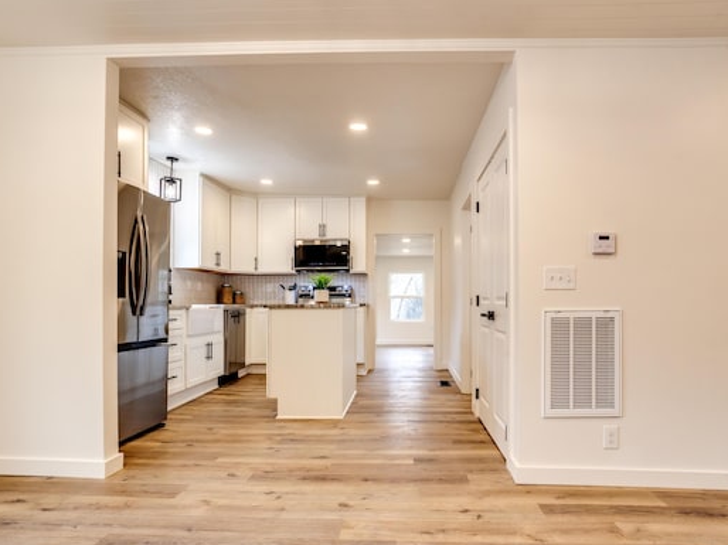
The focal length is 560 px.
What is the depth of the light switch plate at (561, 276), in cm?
299.0
